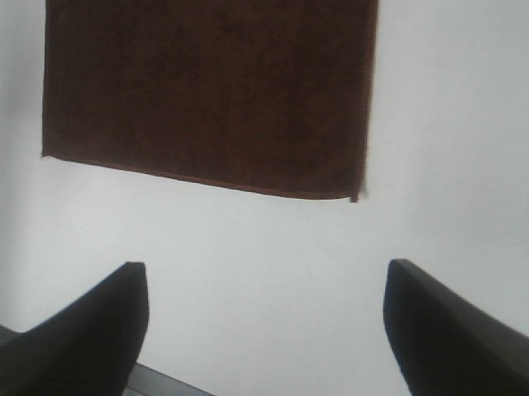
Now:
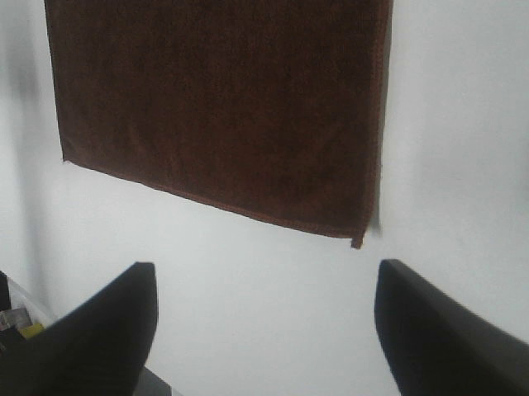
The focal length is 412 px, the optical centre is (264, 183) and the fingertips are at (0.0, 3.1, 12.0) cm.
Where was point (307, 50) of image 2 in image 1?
[313, 67]
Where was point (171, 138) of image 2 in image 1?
[181, 132]
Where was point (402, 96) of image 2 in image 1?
[383, 99]
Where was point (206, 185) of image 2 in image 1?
[214, 169]
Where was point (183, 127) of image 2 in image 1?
[194, 123]
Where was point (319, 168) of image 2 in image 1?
[321, 150]
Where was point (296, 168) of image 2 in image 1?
[301, 151]
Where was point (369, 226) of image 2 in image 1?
[360, 188]
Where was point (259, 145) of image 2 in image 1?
[268, 135]
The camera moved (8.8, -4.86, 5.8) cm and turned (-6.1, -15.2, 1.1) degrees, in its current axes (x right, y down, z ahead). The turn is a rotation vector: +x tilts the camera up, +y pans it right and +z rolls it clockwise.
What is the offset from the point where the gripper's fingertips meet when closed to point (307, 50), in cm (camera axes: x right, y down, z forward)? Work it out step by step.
Same point in image 1: (313, 67)
Lens distortion: small
Corrected for the turn = (313, 67) rotated by (6.1, 15.2, -1.1) degrees = (432, 5)
Shift in x = 432 − 307 = 125 px
Pixels from centre = 432 − 264 = 168 px
Depth = (focal length × move right − pixels from centre × move ahead) ÷ shift = (412 × 8.8 − 168 × 5.8) ÷ 125 = (3625.6 − 974.4) ÷ 125 = 2651.2 ÷ 125 = 21.2 cm
Right of the camera = (x − centre x) × depth ÷ focal length = (307 − 264) × 21.2 ÷ 412 = 2.2 cm
Down from the camera = (y − centre y) × depth ÷ focal length = (50 − 183) × 21.2 ÷ 412 = -6.8 cm
Offset = (right, down, depth) − fingertips = (2.2, -6.8, 21.2) − (0.0, 3.1, 12.0) = (2.2, -9.9, 9.2) cm
Is that point where the fingertips would close? no
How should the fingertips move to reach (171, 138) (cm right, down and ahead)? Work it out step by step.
Same point in image 1: (181, 132)
Lens distortion: small
Corrected for the turn = (181, 132) rotated by (6.1, 15.2, -1.1) degrees = (290, 88)
Shift in x = 290 − 171 = 119 px
Pixels from centre = 290 − 264 = 26 px
Depth = (focal length × move right − pixels from centre × move ahead) ÷ shift = (412 × 8.8 − 26 × 5.8) ÷ 119 = (3625.6 − 150.8) ÷ 119 = 3474.8 ÷ 119 = 29.2 cm
Right of the camera = (x − centre x) × depth ÷ focal length = (171 − 264) × 29.2 ÷ 412 = -6.6 cm
Down from the camera = (y − centre y) × depth ÷ focal length = (138 − 183) × 29.2 ÷ 412 = -3.2 cm
Offset = (right, down, depth) − fingertips = (-6.6, -3.2, 29.2) − (0.0, 3.1, 12.0) = (-6.6, -6.3, 17.2) cm
Is that point where the fingertips would close? no
